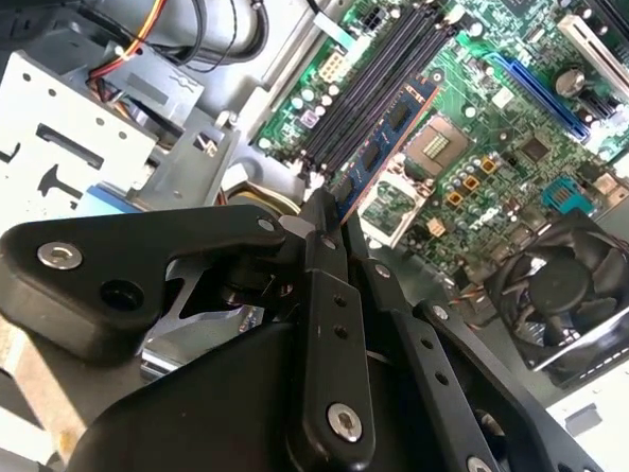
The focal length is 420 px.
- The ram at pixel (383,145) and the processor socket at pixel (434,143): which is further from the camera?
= processor socket
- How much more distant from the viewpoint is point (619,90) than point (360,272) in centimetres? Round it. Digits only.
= 18
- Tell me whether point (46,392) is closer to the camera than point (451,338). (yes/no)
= yes
